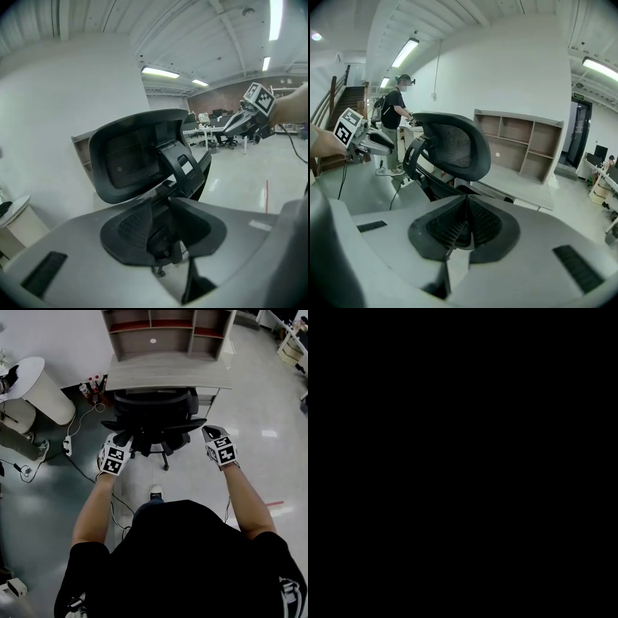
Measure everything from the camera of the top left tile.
extra camera distance the spot at (x=197, y=125) compared to the spot at (x=219, y=156) = 0.46 m
extra camera distance the spot at (x=192, y=118) compared to the spot at (x=124, y=104) = 1.76 m
extra camera distance the spot at (x=156, y=102) compared to the spot at (x=220, y=125) = 2.43 m
distance from camera to the spot at (x=78, y=186) = 0.81 m
